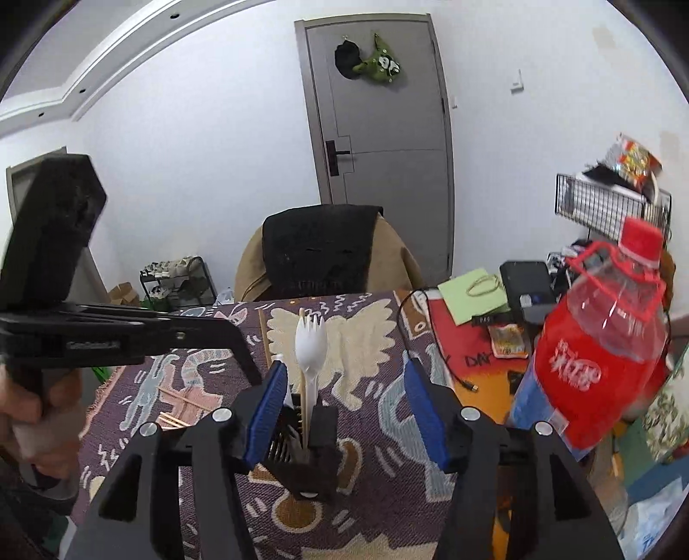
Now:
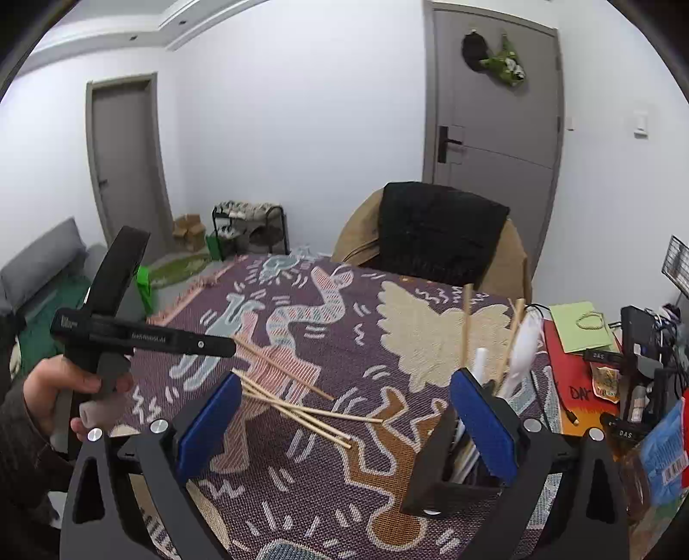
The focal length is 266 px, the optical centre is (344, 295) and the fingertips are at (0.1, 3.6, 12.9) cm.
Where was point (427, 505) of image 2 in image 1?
[301, 488]
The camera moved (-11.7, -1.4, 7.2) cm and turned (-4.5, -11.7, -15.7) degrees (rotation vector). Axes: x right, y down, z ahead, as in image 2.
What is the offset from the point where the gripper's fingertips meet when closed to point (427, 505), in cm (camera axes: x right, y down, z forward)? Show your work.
Same point in image 1: (301, 488)
Lens distortion: too large to triangulate
Estimated depth ≈ 15.5 cm
Right of the camera ≈ 6.7 cm
Down from the camera ≈ 16.9 cm
Offset = (right, down, depth) - fingertips = (6.7, 16.9, 15.5) - (0.1, 3.6, 12.9) = (6.6, 13.3, 2.6) cm
Between the fingers? no
